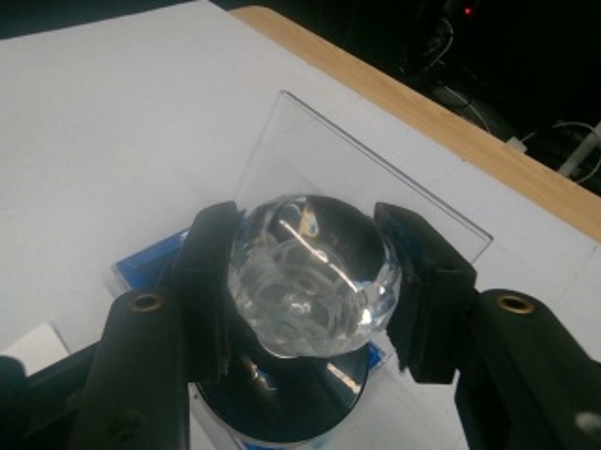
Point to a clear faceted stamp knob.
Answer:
[310, 272]

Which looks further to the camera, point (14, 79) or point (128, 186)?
point (14, 79)

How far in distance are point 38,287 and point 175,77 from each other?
0.250m

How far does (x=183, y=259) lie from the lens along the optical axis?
7.7 cm

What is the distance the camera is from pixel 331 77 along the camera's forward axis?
442 mm

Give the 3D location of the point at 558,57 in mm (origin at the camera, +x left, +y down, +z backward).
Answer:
(-902, -590, -1489)

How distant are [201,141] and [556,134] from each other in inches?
63.48

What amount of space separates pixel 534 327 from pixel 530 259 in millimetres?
275

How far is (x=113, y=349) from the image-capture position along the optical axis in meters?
0.058

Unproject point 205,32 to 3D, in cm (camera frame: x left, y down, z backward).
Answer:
(11.1, -22.4, -46.6)

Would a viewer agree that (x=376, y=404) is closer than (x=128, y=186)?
Yes

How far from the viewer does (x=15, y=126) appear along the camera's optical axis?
0.310 metres

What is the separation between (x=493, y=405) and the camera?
66 millimetres

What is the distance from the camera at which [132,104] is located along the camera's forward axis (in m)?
0.353

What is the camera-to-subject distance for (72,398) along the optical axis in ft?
0.197

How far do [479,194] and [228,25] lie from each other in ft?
1.144

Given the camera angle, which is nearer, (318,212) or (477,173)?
(318,212)

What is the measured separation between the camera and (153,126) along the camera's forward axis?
337 mm
